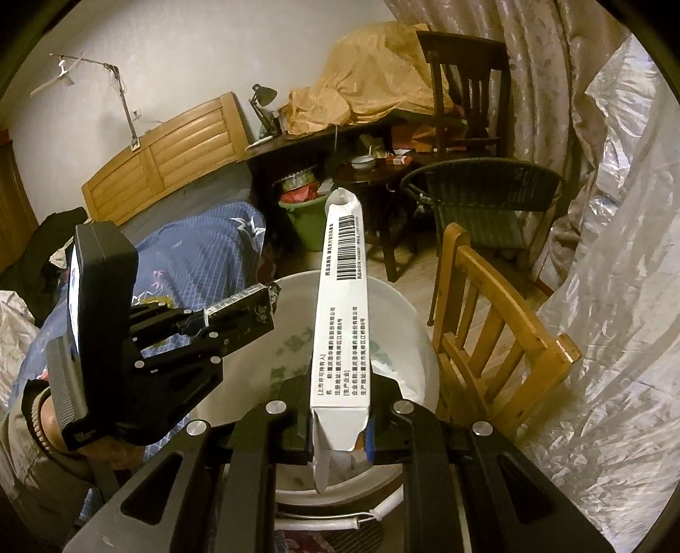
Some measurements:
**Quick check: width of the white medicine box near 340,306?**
2.0 centimetres

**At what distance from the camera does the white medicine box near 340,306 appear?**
10.6 centimetres

